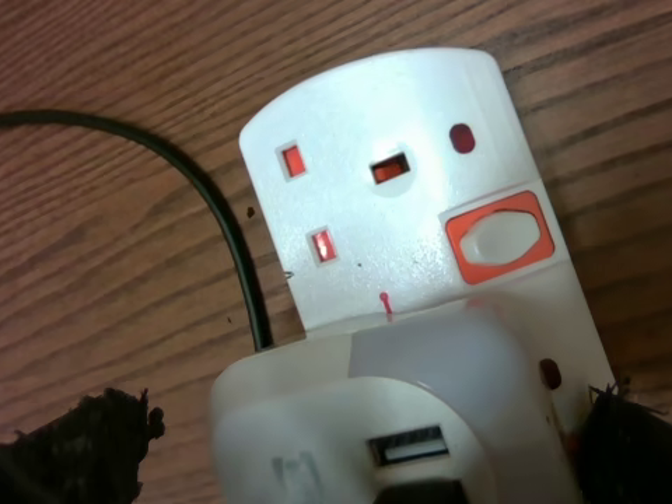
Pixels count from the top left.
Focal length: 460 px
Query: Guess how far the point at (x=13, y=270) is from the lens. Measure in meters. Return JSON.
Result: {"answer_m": 0.192}
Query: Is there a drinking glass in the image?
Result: No, there is not.
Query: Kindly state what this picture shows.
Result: The picture shows a white power strip with a white USB adapter plugged into it, resting on a wood-grain surface beside a black cable.
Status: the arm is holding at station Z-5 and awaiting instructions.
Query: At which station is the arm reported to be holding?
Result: The arm is reported to be holding at station Z-5.
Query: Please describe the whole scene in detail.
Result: A white extension block lies on a brown wood-grain surface, with one empty socket and a white rocker switch set in an orange surround. A white adapter with a USB port is attached at the lower end, and a black cable curves across the surface on the left. Dark gripper tips are visible at the lower corners of the image.
